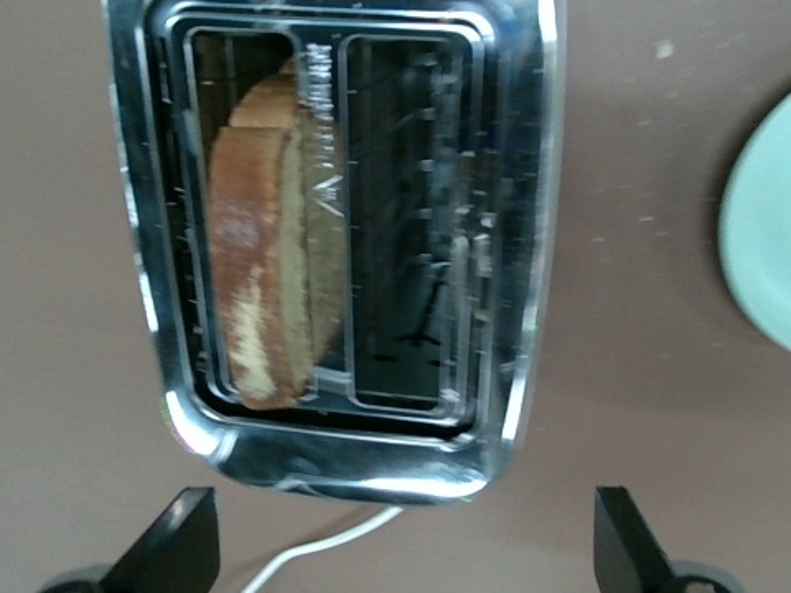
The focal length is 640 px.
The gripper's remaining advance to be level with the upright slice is 0.8 in.
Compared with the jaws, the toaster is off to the left.
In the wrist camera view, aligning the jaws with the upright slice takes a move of 1.6 in left and 2.6 in up.
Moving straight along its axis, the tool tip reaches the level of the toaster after 2.4 in.
